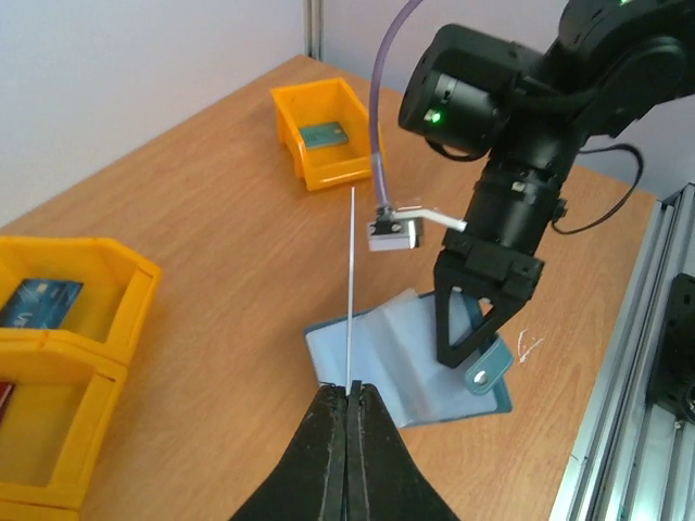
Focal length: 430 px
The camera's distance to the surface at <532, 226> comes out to 286 millimetres.
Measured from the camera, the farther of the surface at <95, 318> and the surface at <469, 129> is the surface at <95, 318>.
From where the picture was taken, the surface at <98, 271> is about 477 millimetres away.
